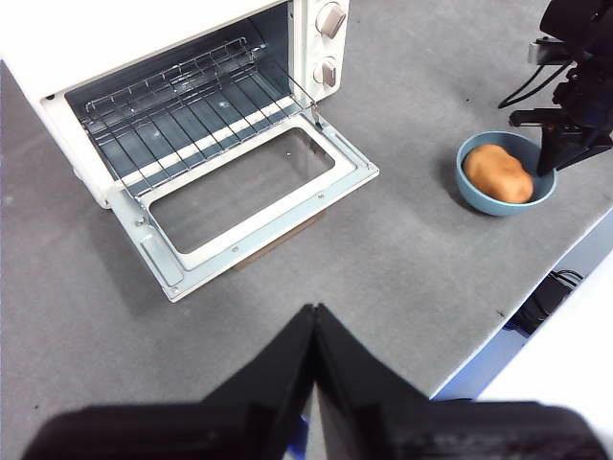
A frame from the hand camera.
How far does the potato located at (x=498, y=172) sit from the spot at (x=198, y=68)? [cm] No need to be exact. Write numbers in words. forty-three centimetres
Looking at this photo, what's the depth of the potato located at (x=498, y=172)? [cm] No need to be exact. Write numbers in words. fifty-four centimetres
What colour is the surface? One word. Grey
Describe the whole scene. A white toaster oven stands on a grey surface with its door folded down, showing a wire rack inside. To the right is a blue bowl with a rounded orange-brown item in it, and a black robotic gripper reaches in beside it. Another dark, blurry gripper is at the bottom edge of the view.
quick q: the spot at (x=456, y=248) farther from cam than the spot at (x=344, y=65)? no
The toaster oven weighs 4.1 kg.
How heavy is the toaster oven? 4.1 kg
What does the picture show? A white toaster oven with its door open sits on a grey surface, near a blue bowl holding a rounded orange-brown item, with black gripper parts in view.
